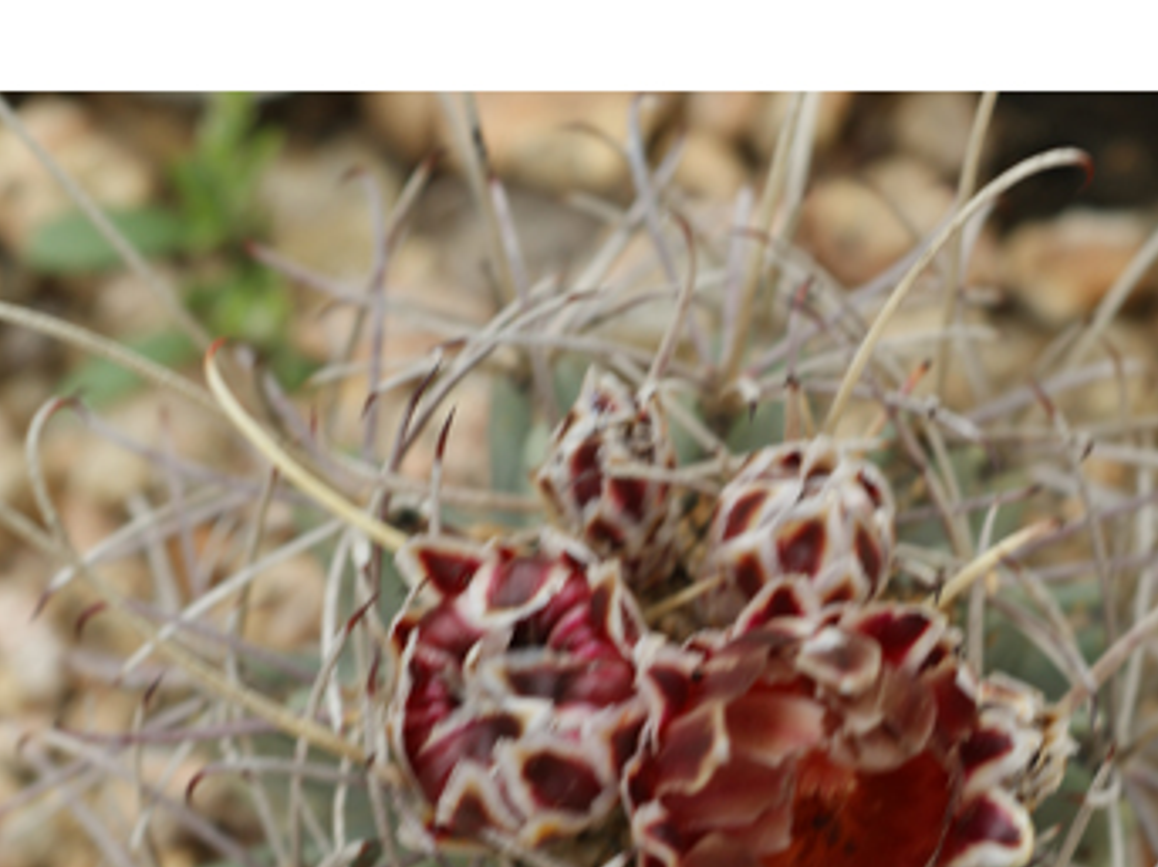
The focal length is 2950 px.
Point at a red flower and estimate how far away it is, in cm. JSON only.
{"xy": [832, 777], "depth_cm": 16.6}
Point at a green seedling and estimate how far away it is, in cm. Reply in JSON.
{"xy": [190, 251], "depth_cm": 26.3}
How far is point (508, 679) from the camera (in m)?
0.17
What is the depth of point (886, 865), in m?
0.17
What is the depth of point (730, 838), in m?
0.17
